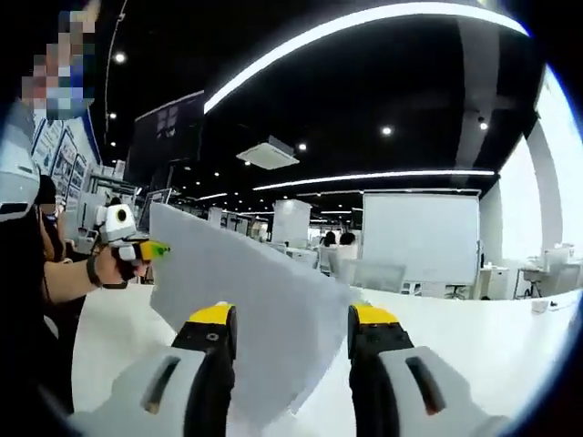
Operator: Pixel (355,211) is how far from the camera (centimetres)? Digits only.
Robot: 295.1
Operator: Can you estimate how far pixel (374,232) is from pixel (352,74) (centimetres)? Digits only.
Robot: 197.5
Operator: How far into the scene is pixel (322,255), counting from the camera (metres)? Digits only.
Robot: 3.691
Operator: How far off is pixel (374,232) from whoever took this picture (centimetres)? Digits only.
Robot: 122.4
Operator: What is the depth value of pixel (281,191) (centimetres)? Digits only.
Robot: 532.6
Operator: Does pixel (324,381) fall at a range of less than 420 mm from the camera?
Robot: yes
